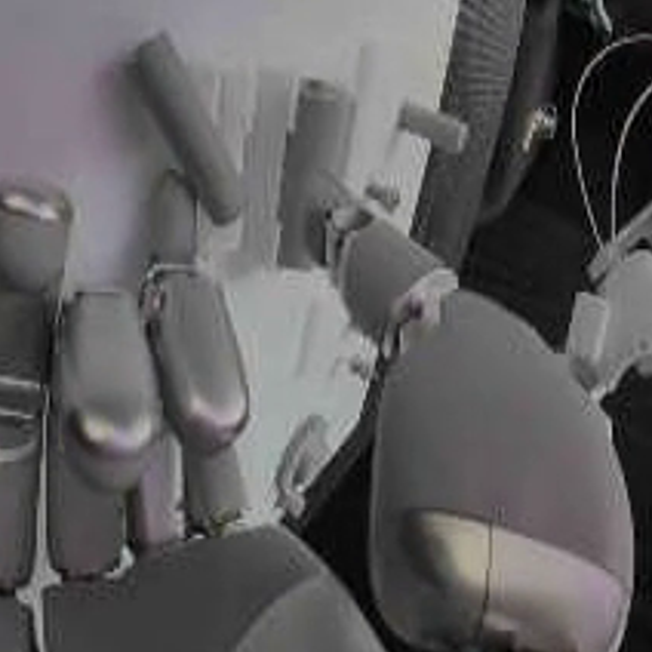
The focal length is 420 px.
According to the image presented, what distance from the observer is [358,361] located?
13.10 inches

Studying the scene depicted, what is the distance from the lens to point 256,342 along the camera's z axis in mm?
217

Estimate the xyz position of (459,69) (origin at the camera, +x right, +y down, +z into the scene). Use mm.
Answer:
(132, -189, 352)

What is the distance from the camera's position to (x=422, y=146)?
32.4 centimetres

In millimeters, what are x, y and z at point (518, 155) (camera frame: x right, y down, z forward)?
(655, -439, 1270)

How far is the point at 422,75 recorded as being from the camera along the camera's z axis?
0.906 feet

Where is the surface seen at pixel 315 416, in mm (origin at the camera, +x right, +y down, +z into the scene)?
(-8, 59, 333)

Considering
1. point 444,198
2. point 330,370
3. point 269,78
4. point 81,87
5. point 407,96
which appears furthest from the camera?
point 444,198

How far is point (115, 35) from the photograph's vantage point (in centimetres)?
9.1

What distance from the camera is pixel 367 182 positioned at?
0.245 metres

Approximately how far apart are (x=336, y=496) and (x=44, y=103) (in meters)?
0.546

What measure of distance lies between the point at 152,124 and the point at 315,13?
0.287 feet

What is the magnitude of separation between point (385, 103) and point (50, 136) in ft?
0.644

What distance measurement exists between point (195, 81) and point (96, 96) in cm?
3.6

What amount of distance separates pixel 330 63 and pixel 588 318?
0.918 ft

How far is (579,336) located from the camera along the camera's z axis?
32.4 centimetres

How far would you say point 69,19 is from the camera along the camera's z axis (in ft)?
0.258

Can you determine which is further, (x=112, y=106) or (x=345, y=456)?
(x=345, y=456)

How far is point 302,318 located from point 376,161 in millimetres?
90

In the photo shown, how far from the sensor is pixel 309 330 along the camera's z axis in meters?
0.265

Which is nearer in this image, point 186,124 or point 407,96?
point 186,124

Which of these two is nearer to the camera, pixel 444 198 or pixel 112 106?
pixel 112 106

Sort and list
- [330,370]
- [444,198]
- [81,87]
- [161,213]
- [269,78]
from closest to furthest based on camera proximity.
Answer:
[81,87] → [161,213] → [269,78] → [330,370] → [444,198]
